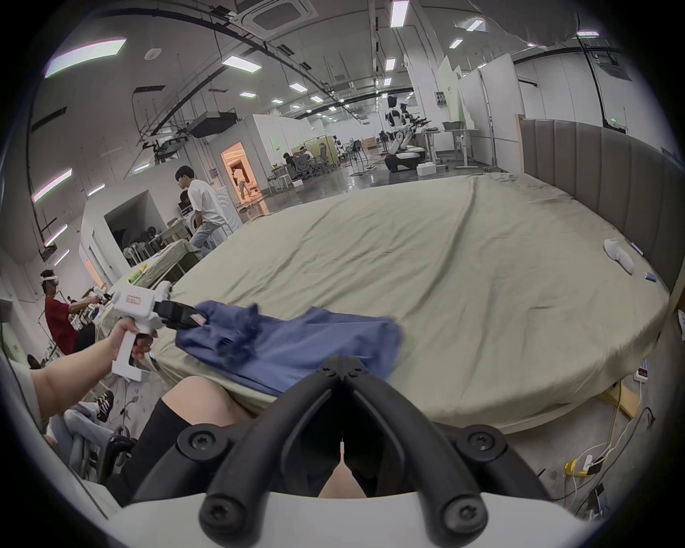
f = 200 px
[request] camera to the point at [395, 208] distance pls
[reply] 73.8 cm
[request] What distance is the point at [236, 293] from the camera at?
[reply] 54.2 cm
[request] what depth is the point at [304, 263] at
[reply] 56.8 cm
[request] Is the point at [322, 348] less than 60 cm from the camera? Answer yes or no.
[reply] yes
[request] What's the camera-distance offset of the point at [256, 121] beyond the point at [326, 193]?
[reply] 161.8 cm
[request] Estimate how far from the lens the point at [221, 122] is.
[reply] 485.6 cm
